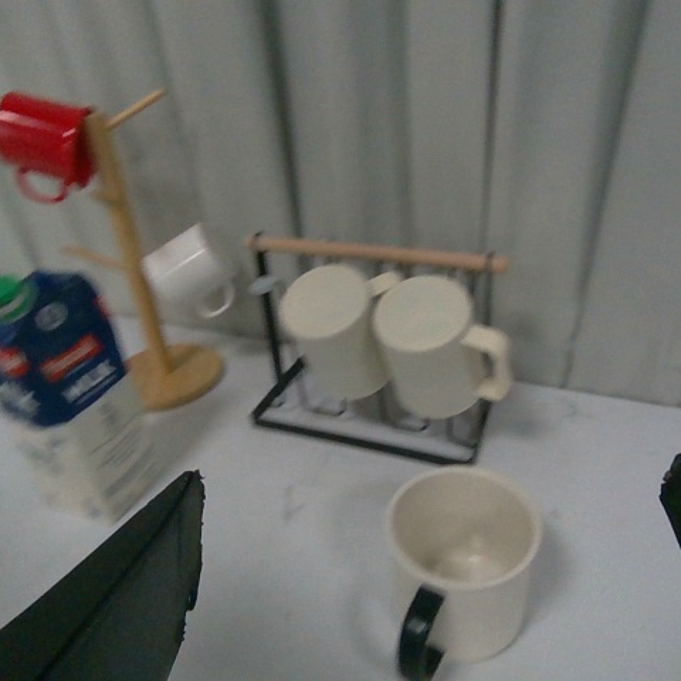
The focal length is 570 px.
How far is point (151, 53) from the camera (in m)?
0.525
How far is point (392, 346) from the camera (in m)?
0.416
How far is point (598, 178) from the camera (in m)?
0.454
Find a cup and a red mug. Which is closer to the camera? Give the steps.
Cup: at (464, 528), depth ~ 41.0 cm
Red mug: at (39, 134), depth ~ 47.0 cm
Compare the depths: 41.0 < 47.0
Answer: cup
